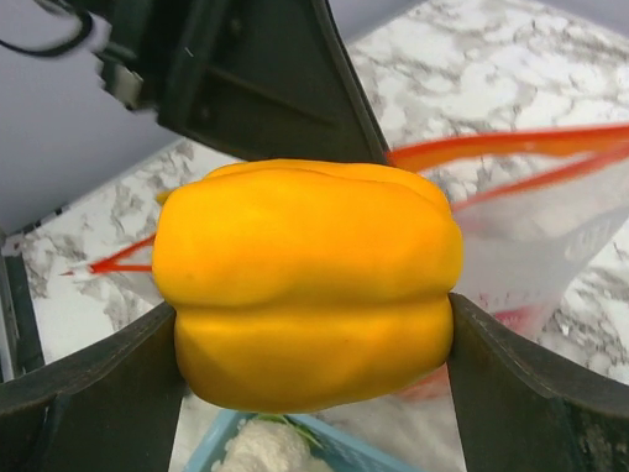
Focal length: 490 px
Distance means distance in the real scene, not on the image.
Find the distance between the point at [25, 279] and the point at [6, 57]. Somewhere around 9.6 inches.
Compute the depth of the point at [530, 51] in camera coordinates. The depth is 22.0 inches.
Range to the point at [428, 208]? 4.9 inches from the camera.
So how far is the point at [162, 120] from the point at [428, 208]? They're about 3.5 inches apart.
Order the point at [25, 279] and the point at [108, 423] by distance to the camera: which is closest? Looks like the point at [108, 423].
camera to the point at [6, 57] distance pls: It's about 21.0 inches away.
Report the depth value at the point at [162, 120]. Approximately 6.2 inches.
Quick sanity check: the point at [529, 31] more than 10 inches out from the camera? yes
